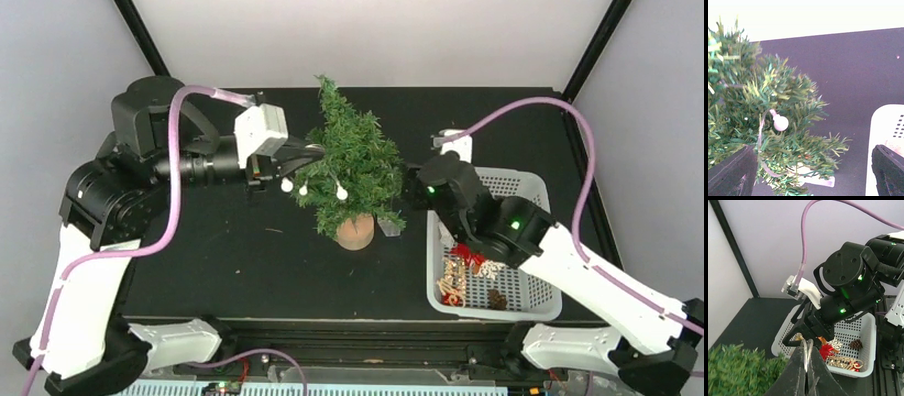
The basket at pixel (x=903, y=118) is positioned to the gripper's right.
The remaining forward travel before the fingers are even with the basket at pixel (x=903, y=118) is 188 mm.
